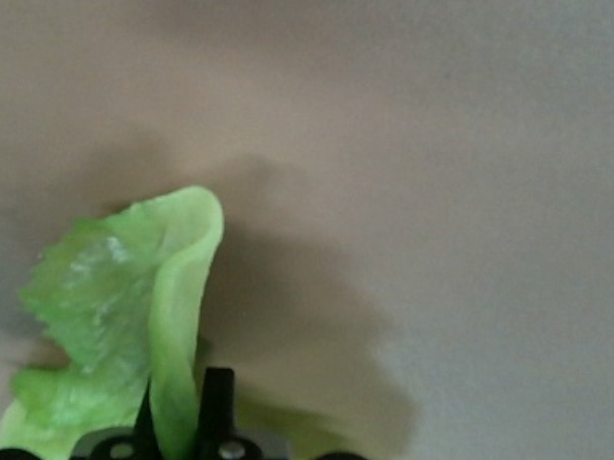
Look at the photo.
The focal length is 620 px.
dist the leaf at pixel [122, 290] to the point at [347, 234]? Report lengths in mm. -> Around 53 mm
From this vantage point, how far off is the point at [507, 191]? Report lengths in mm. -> Around 134 mm
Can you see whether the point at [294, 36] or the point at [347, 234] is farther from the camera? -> The point at [347, 234]
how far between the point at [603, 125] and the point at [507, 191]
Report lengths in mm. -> Around 22 mm
